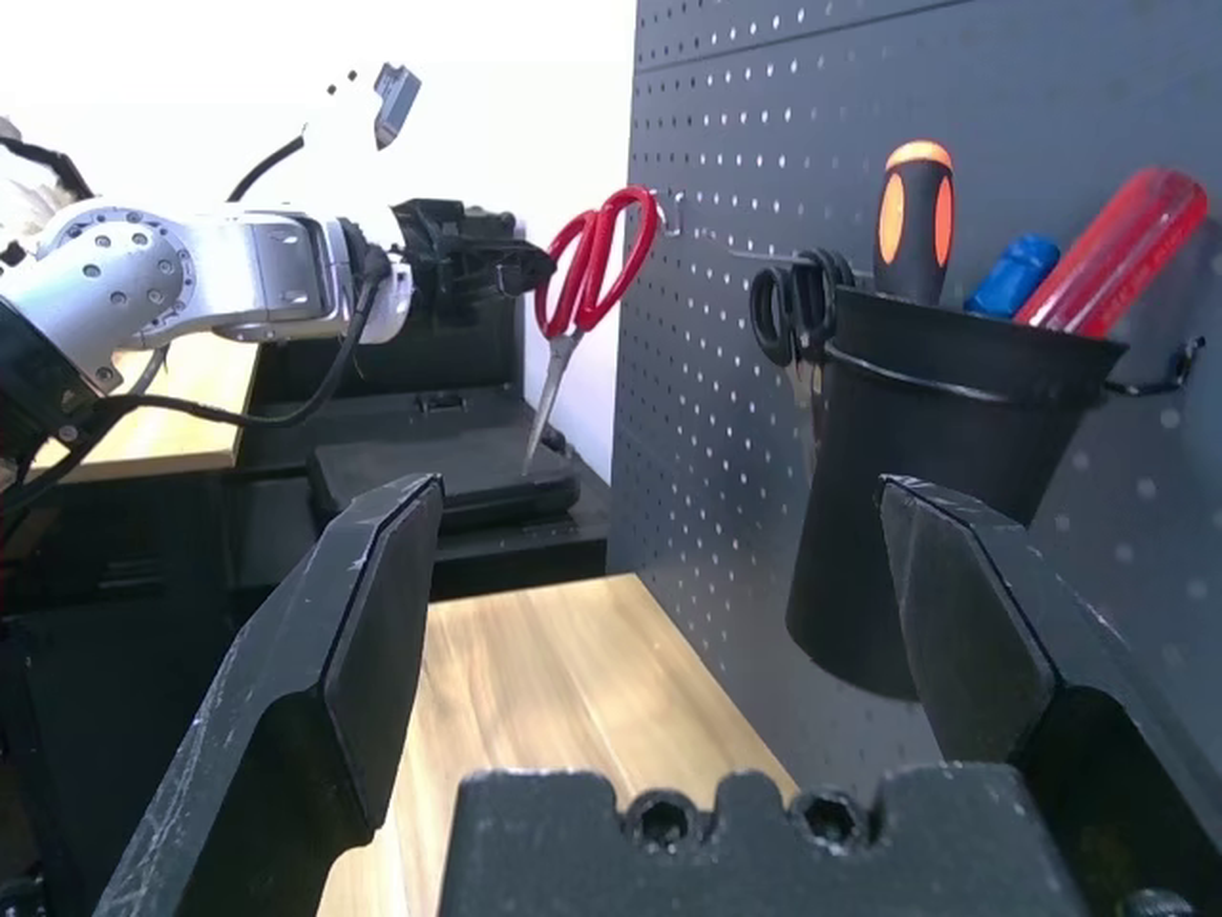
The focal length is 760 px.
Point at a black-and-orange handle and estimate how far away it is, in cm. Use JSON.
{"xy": [913, 237], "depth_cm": 25.1}
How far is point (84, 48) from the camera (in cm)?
152.4
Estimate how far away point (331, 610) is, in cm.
8.9
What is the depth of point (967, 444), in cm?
20.9
